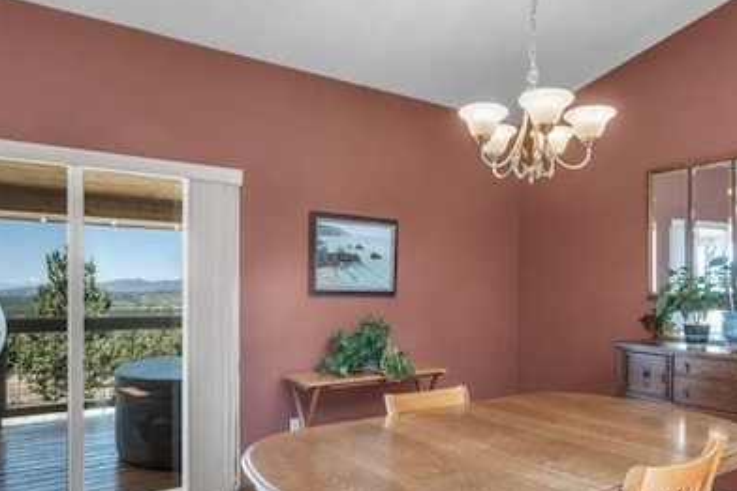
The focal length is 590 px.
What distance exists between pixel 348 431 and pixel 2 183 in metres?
2.33

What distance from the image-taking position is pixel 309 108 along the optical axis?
4038 millimetres

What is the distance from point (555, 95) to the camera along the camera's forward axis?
7.32 feet

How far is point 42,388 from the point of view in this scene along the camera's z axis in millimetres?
3227

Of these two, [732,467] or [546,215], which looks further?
[546,215]

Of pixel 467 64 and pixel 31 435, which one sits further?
pixel 467 64

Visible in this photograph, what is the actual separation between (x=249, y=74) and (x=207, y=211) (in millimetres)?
925

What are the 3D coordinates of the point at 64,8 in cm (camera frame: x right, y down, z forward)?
(-157, -121, 324)

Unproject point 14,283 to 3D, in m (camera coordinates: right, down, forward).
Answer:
(-1.86, 0.21, 3.16)

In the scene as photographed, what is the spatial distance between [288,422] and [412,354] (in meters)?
1.09

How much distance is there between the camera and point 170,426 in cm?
357

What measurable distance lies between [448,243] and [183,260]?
205 centimetres

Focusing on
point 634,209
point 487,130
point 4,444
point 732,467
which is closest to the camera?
point 732,467

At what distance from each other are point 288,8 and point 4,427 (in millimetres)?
2774

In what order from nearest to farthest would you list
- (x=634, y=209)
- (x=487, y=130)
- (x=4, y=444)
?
1. (x=487, y=130)
2. (x=4, y=444)
3. (x=634, y=209)

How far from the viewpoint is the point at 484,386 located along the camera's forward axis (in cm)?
473

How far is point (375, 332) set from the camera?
3957mm

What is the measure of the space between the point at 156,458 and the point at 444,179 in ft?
9.34

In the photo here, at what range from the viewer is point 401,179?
4.44 metres

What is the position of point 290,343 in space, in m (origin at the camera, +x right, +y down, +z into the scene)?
(-0.51, 0.65, 3.87)

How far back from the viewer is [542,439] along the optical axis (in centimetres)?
204

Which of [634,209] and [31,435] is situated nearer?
[31,435]

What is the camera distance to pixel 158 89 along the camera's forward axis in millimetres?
3510
